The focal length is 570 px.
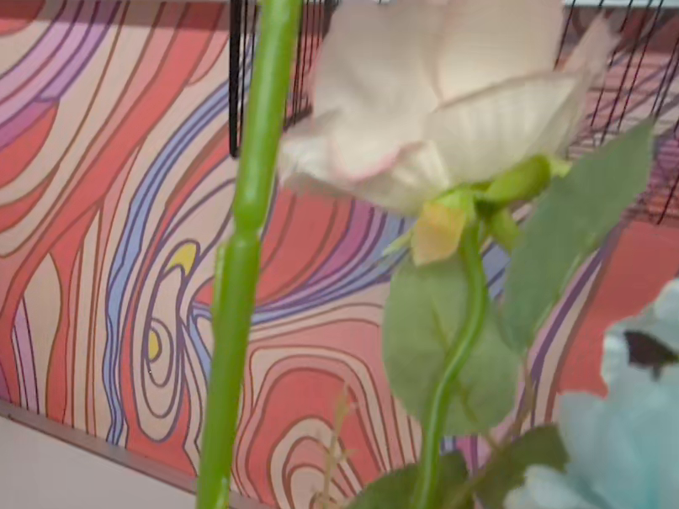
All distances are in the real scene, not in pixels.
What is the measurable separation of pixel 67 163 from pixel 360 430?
14.66 inches

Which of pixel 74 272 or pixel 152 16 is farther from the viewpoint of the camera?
pixel 74 272

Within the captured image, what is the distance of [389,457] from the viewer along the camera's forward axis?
20.96 inches

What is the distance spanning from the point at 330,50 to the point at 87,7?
15.79 inches

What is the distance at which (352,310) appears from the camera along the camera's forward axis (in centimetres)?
50.1

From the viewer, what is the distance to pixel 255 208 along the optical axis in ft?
0.243

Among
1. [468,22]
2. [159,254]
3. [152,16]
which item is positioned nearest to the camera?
[468,22]

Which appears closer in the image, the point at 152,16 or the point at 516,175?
the point at 516,175

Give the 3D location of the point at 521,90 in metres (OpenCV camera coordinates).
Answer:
(0.038, -0.034, 0.147)

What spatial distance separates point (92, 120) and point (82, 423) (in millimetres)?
348

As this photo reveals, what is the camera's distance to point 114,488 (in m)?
0.543

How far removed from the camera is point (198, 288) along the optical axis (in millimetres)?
533

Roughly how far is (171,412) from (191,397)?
0.035 m

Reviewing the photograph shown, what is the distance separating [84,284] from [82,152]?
135 mm

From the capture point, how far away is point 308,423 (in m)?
0.544

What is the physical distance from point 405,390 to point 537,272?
4.2cm

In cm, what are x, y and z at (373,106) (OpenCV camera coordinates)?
(0.6, -3.6, 16.1)

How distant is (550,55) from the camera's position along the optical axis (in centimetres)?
14.9

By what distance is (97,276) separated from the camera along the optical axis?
558 mm

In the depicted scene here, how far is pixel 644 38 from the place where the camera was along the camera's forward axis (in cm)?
40.1

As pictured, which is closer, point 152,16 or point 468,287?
point 468,287

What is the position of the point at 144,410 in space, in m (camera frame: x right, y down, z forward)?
(-0.221, 0.165, 0.594)

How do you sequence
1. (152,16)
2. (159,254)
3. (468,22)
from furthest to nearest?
(159,254), (152,16), (468,22)
